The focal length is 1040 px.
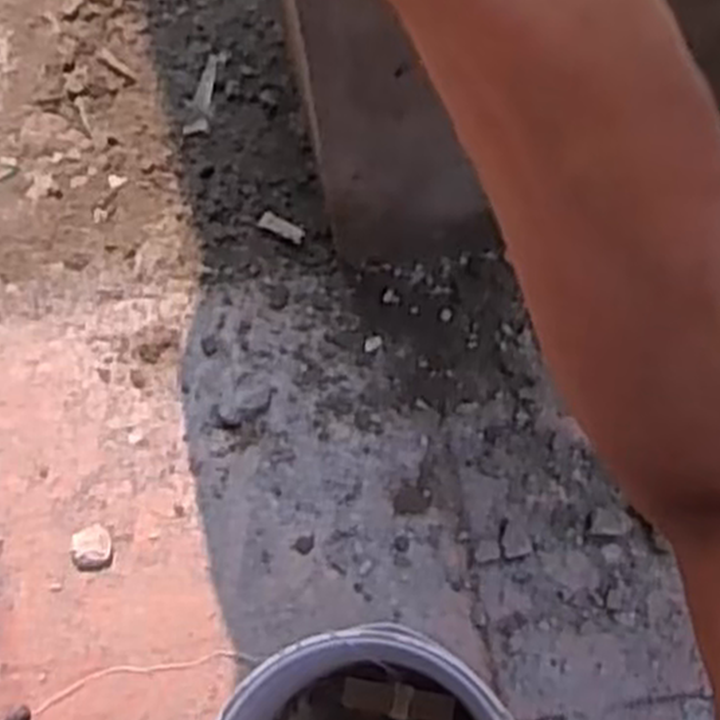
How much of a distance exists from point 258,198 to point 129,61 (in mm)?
180

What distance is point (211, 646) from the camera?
777 mm

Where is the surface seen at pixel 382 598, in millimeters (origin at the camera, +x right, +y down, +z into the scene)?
(17, 183, 786)

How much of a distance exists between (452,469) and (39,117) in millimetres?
468

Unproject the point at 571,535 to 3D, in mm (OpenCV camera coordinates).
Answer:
(164, 136, 797)

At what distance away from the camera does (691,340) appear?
0.868 ft

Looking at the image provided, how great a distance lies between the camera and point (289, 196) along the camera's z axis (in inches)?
35.55

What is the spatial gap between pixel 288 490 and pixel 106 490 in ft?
0.478

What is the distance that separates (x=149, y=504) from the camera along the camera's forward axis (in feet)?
2.702

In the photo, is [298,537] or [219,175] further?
[219,175]

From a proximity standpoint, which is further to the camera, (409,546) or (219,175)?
(219,175)

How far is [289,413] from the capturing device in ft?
2.778

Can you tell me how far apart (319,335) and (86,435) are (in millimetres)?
207

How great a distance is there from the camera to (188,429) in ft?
2.775

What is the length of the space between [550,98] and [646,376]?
0.356 feet

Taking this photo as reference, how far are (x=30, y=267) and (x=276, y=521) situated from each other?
1.008 feet

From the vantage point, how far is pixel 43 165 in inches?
36.31

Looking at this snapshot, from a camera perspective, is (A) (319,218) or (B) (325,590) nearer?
(B) (325,590)

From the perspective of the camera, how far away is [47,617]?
793 mm

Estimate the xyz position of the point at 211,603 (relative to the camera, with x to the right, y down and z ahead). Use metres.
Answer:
(-0.115, 0.188, 0.790)

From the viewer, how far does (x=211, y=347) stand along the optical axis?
872mm
